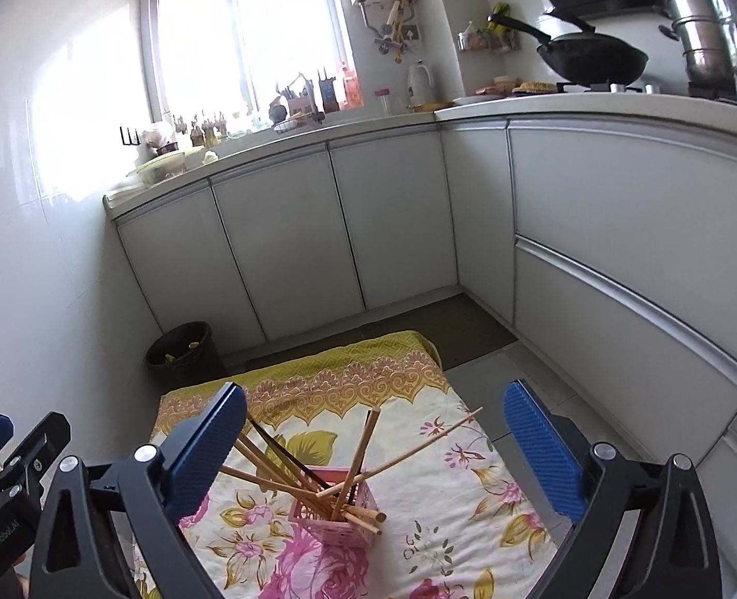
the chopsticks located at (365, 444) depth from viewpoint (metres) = 0.276
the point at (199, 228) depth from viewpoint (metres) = 0.950
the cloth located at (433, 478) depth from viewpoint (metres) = 0.386
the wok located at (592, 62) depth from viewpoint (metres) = 0.467
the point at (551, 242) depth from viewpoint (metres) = 0.679
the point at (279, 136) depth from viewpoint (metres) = 1.289
